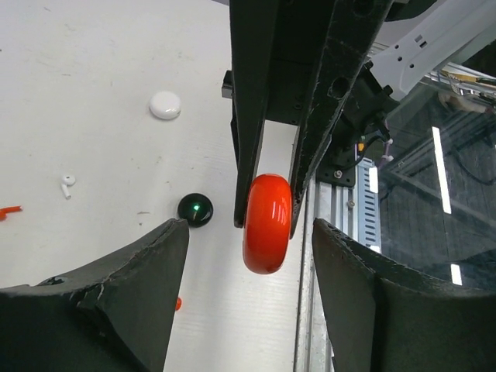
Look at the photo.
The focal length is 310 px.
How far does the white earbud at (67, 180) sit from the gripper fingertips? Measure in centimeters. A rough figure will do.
35 cm
